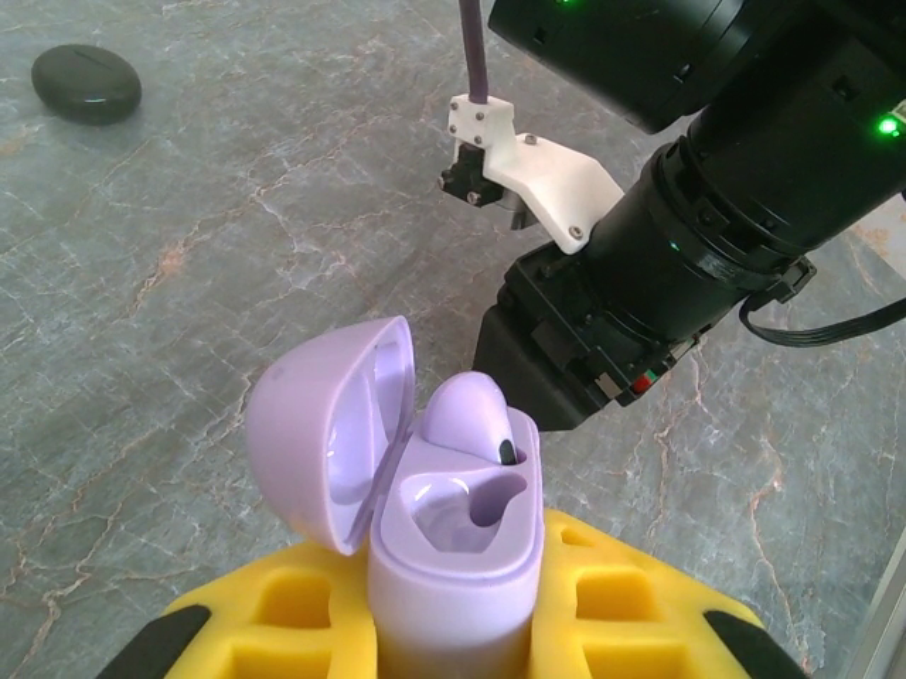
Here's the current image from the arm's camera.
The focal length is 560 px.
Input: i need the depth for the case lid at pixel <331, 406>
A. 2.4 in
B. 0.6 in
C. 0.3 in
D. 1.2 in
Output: A
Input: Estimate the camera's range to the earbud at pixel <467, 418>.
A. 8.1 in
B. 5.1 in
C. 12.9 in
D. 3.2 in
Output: D
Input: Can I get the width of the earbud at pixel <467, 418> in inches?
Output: 0.5 in
